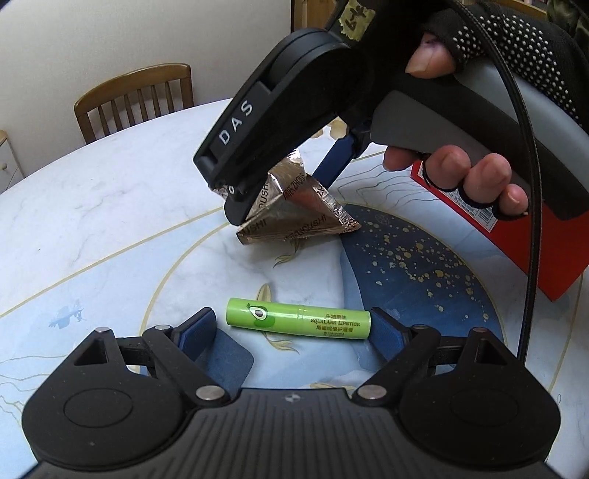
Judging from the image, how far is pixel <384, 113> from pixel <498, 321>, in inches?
I get 6.5 inches.
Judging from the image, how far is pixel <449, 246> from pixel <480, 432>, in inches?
I get 7.7 inches.
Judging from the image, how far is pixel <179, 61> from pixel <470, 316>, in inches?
I get 45.8 inches.
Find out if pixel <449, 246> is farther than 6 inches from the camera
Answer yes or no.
yes
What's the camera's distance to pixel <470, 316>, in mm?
Roughly 159 millimetres.
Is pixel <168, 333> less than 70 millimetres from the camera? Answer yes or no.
no
